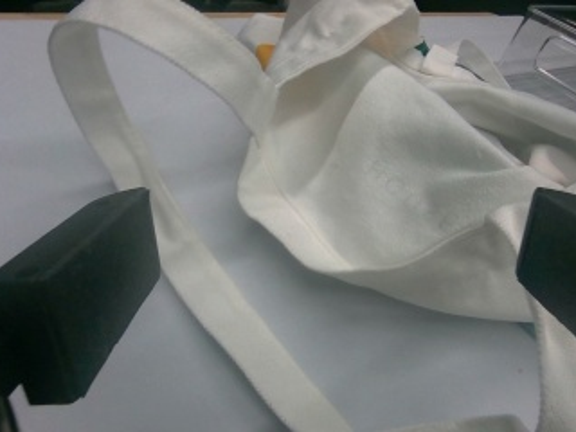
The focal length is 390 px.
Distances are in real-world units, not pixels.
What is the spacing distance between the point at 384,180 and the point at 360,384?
0.094m

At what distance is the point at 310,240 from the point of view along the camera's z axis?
187 millimetres

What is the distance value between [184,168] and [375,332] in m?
0.140

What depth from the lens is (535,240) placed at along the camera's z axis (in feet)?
0.268

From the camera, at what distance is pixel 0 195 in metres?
0.196

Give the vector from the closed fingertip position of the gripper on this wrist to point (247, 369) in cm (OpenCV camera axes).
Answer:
(-2.7, 6.3, 4.3)

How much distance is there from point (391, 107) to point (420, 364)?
12.4 cm

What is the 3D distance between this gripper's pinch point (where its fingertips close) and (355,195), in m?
0.090

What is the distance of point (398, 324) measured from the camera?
0.592 feet

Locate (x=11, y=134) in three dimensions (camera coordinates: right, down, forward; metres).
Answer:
(-0.154, -0.046, 0.227)

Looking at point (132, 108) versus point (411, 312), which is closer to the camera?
point (411, 312)

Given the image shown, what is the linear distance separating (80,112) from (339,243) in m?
0.139

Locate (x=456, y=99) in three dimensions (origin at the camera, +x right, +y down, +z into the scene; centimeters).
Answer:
(12.0, -8.3, 27.1)

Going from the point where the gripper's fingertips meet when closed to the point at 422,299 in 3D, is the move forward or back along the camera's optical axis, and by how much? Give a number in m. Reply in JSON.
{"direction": "forward", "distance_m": 0.058}

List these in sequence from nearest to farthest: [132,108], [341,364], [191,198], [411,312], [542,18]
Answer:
1. [341,364]
2. [411,312]
3. [191,198]
4. [132,108]
5. [542,18]

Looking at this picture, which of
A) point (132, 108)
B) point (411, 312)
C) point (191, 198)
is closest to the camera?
point (411, 312)

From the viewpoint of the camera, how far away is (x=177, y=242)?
0.188 metres

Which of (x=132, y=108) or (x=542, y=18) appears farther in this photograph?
(x=542, y=18)

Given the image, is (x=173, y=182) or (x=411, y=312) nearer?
(x=411, y=312)

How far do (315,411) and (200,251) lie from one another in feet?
0.285

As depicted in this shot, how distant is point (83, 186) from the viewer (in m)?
0.209

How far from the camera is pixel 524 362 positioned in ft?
0.582

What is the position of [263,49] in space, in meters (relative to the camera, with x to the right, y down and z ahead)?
(-0.018, -0.123, 0.290)

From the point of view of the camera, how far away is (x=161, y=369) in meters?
0.150

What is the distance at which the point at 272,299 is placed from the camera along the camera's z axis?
17.9cm

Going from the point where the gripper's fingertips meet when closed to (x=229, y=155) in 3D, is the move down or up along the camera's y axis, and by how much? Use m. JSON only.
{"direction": "up", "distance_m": 0.033}
